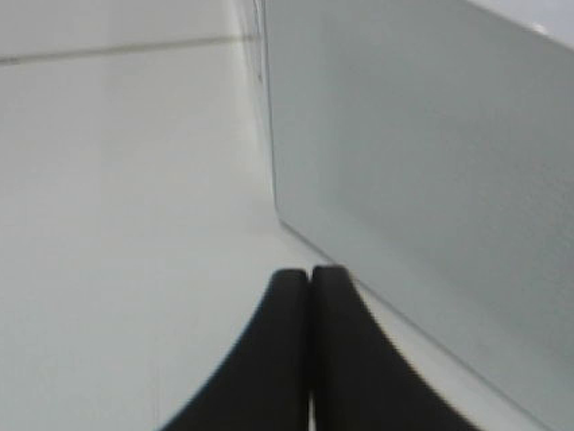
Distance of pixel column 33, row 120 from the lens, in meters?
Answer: 0.585
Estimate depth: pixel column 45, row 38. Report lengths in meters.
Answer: 0.659
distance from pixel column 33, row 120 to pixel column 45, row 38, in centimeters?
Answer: 12.1
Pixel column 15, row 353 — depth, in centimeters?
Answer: 44.5
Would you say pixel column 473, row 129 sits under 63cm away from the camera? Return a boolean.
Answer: true
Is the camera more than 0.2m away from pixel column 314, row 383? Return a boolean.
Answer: false
